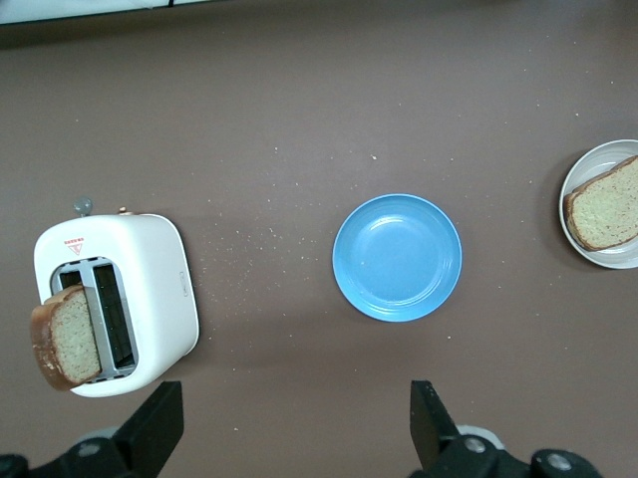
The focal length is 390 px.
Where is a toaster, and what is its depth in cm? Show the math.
Position in the image: (127, 258)
Opposite edges: (99, 215), (136, 388)
Apparent span = √((136 − 99)² + (388 − 215)²) = 177 px
Physical span ≈ 21.5 cm
Depth = focal length × physical span / apparent span = 390 × 21.5 / 177 = 47.4 cm
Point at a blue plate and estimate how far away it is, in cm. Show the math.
Position in the image: (397, 256)
Opposite edges: (333, 257), (461, 257)
Apparent span = 461 − 333 = 128 px
Physical span ≈ 19.6 cm
Depth = focal length × physical span / apparent span = 390 × 19.6 / 128 = 59.7 cm
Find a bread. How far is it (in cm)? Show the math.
Position in the image: (63, 339)
Opposite edges: (53, 296), (73, 386)
Apparent span = √((73 − 53)² + (386 − 296)²) = 92 px
Physical span ≈ 10.1 cm
Depth = focal length × physical span / apparent span = 390 × 10.1 / 92 = 42.8 cm
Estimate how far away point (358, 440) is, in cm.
63.3
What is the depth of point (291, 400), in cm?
63.1
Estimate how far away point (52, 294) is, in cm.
46.0
